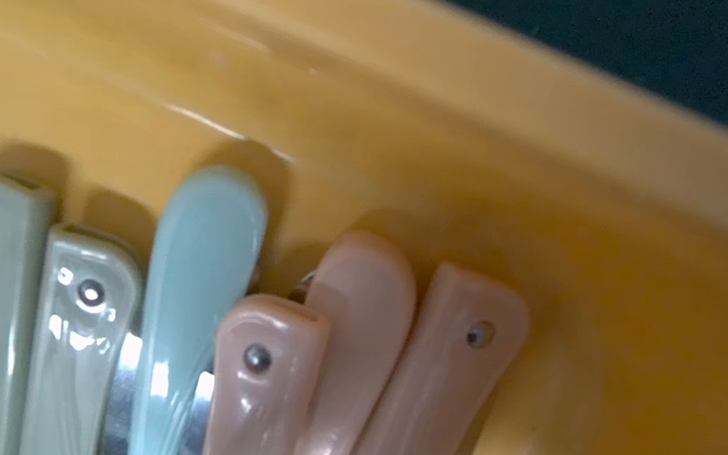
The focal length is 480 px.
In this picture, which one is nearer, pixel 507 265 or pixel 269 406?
pixel 269 406

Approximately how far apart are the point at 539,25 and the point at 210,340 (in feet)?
0.282

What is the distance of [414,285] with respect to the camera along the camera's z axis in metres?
0.102

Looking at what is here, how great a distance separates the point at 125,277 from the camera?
0.309 feet

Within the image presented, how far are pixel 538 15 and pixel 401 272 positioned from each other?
0.052 meters

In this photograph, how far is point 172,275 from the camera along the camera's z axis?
92mm

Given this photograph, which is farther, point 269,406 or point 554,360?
point 554,360

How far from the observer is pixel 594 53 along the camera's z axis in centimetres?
11.1

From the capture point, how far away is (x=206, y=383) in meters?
0.095

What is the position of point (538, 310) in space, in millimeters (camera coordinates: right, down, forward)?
(35, 18, 113)

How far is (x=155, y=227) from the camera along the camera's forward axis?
0.102m

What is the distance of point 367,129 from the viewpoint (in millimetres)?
102

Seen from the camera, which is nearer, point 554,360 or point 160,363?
point 160,363

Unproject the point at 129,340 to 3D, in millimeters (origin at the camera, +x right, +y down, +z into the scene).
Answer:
(-53, 24, 98)

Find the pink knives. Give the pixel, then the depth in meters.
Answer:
(244, 454), 0.091 meters

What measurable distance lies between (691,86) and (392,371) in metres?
0.075

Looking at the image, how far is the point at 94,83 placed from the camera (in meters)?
0.096
